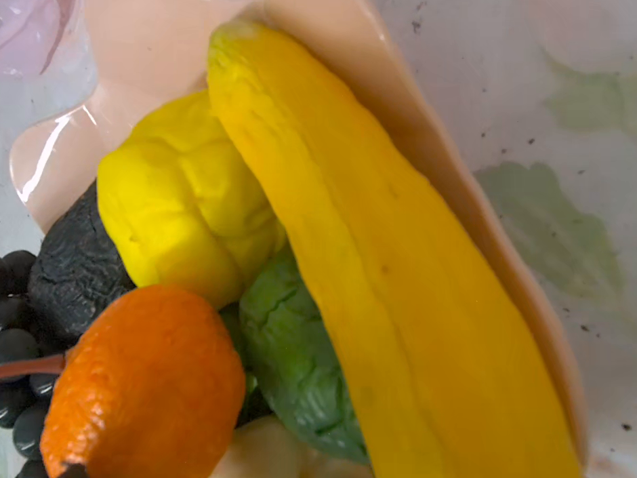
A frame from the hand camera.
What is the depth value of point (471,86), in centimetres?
15.1 centimetres

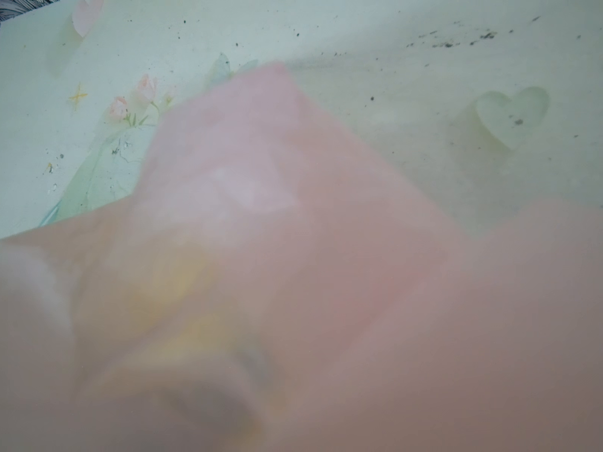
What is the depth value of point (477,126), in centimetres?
14.8 centimetres

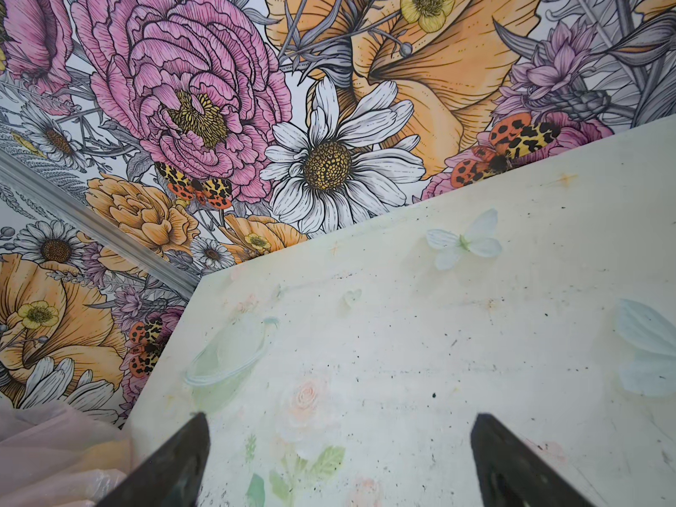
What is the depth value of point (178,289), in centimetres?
89.0 centimetres

